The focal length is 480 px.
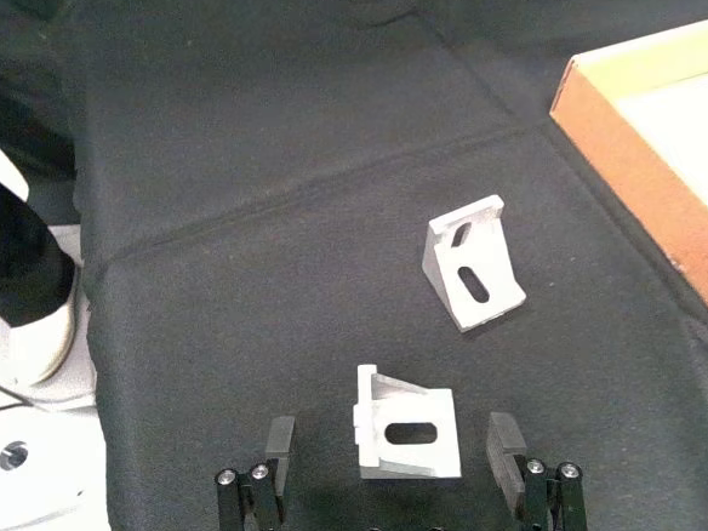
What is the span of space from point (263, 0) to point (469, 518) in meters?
0.37

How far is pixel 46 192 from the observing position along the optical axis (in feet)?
3.64

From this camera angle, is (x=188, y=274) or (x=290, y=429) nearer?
(x=290, y=429)

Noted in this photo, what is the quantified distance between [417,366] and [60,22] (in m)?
0.37

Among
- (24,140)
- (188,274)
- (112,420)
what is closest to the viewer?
(112,420)

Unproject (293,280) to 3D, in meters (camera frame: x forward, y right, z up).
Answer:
(0.241, -0.030, -0.008)

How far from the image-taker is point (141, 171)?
279mm

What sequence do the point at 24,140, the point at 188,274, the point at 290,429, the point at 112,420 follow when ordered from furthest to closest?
the point at 24,140, the point at 188,274, the point at 112,420, the point at 290,429

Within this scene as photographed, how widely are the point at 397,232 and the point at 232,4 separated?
0.790ft

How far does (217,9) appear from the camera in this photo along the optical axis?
359 millimetres

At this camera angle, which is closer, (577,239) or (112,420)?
(112,420)

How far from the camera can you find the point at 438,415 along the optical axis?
0.654ft

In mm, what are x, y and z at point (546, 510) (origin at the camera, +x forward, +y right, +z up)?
(122, 49, -63)

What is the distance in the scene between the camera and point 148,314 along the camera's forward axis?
0.23 m

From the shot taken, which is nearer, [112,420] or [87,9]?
[112,420]

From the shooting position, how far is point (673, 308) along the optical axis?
0.23 metres

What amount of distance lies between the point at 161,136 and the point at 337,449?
214 millimetres

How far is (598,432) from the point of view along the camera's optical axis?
201mm

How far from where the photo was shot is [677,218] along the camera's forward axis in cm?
22.9

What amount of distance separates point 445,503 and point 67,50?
0.38 meters

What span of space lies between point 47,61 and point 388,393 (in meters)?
0.89

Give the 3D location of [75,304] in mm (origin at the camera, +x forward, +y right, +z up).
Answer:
(1014, -593, -84)

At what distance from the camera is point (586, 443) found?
7.81 inches
